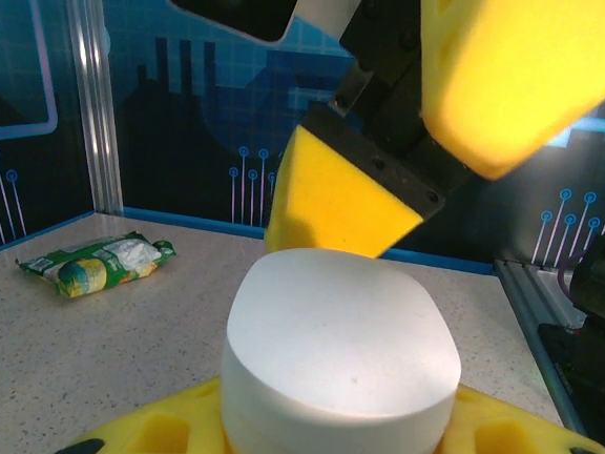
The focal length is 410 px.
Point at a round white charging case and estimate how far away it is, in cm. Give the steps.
Location: (341, 362)
Endpoints: (222, 376), (459, 376)
Apparent span = 459 - 222 = 237 px
True span: about 3.5 cm
Depth = focal length * true span / apparent span = 410 * 3.5 / 237 = 6.1 cm
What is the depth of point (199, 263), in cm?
58.6
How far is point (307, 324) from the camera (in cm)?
6.4
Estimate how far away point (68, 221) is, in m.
0.711
